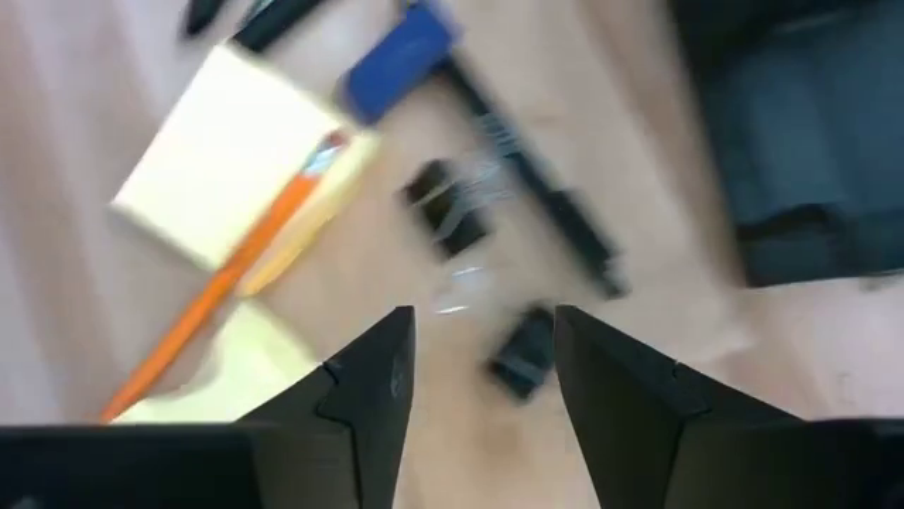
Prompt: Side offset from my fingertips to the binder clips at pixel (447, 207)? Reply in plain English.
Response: Around 0.5 inches to the left.

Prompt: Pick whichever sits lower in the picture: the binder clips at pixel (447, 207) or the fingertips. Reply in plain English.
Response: In the picture, the fingertips appear lower than the binder clips at pixel (447, 207).

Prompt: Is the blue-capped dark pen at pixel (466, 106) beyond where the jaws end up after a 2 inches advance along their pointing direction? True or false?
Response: true

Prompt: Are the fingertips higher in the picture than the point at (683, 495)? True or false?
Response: True.

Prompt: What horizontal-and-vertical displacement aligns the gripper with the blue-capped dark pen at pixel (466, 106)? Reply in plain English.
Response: The move is 0.2 inches to the left and 1.8 inches up.

